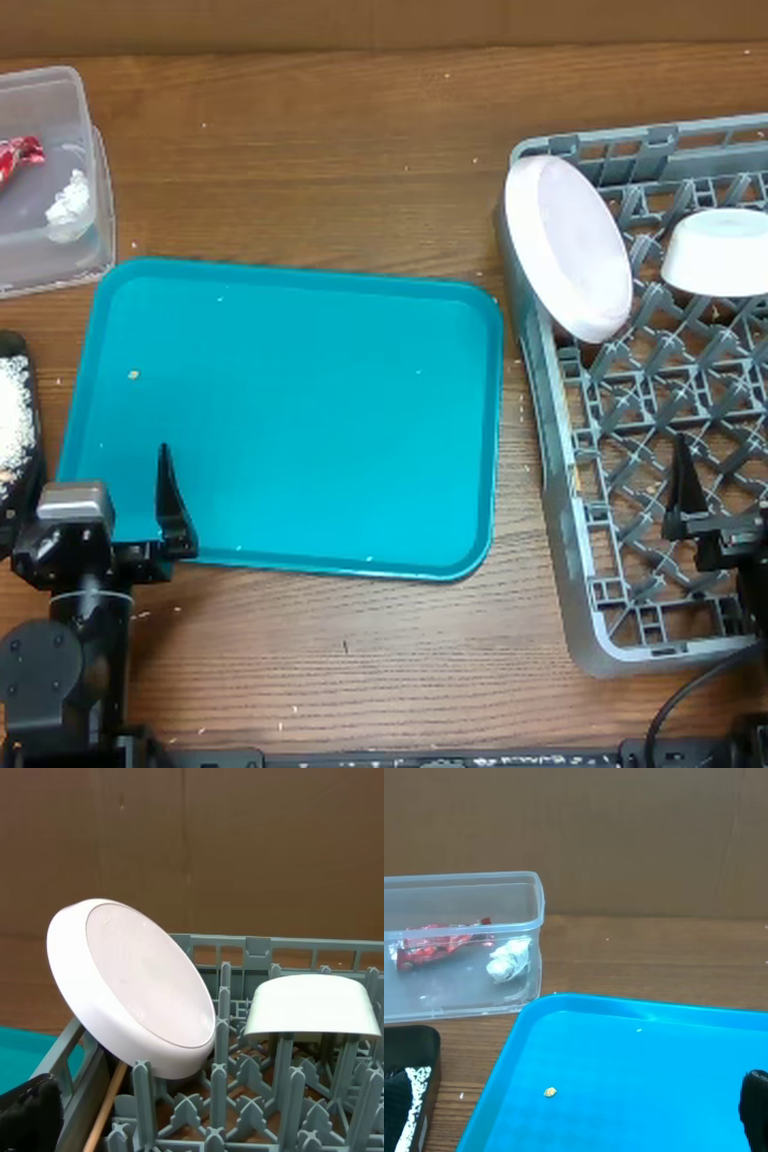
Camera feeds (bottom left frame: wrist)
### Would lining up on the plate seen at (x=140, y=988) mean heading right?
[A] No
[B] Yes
A

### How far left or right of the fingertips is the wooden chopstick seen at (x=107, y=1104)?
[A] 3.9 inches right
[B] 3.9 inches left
B

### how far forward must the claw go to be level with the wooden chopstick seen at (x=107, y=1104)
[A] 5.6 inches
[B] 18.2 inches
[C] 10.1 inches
A

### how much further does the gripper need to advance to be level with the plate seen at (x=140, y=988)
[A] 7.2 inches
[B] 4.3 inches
A

